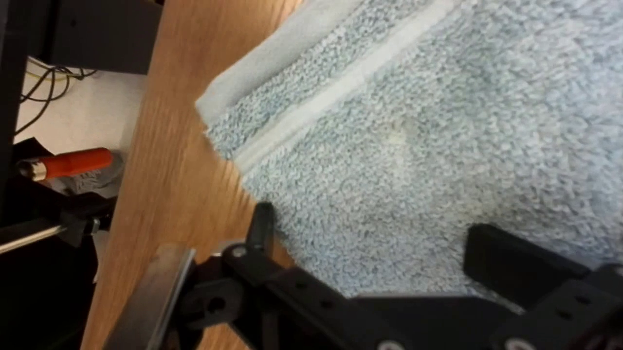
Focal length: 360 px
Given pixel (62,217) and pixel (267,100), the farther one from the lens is pixel (62,217).
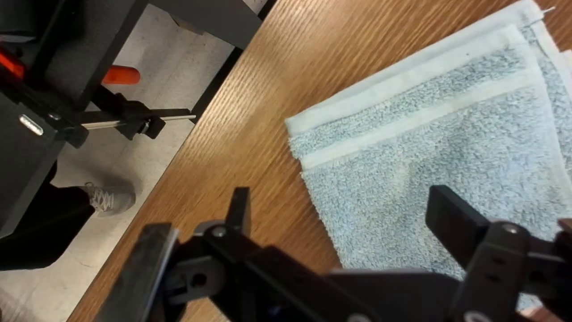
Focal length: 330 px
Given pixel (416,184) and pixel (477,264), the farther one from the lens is pixel (416,184).
